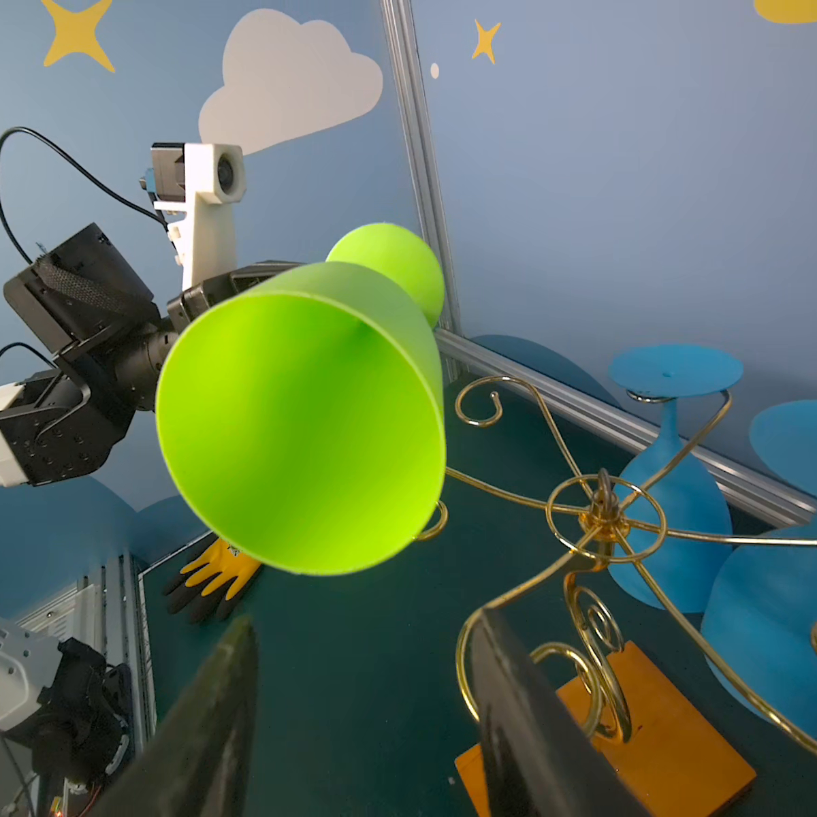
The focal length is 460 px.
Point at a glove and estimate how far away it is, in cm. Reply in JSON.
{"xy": [218, 563], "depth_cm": 70.7}
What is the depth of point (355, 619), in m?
0.602
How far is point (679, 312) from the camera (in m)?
0.549
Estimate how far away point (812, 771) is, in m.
0.380
